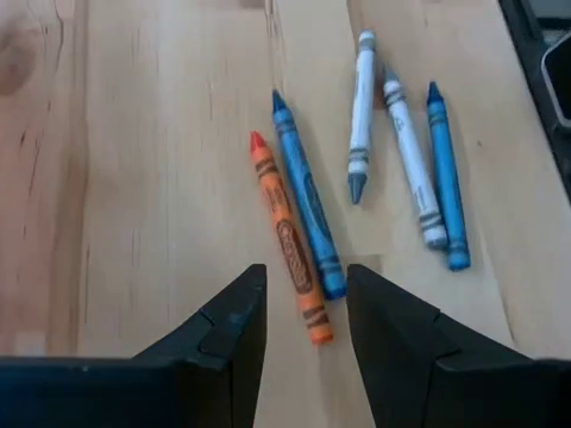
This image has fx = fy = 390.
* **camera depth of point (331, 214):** 6.4 inches
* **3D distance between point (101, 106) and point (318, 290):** 4.6 inches
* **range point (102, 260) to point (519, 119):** 8.1 inches
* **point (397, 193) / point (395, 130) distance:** 1.2 inches
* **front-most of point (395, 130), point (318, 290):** point (318, 290)
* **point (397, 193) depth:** 6.7 inches
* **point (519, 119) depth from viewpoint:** 7.8 inches
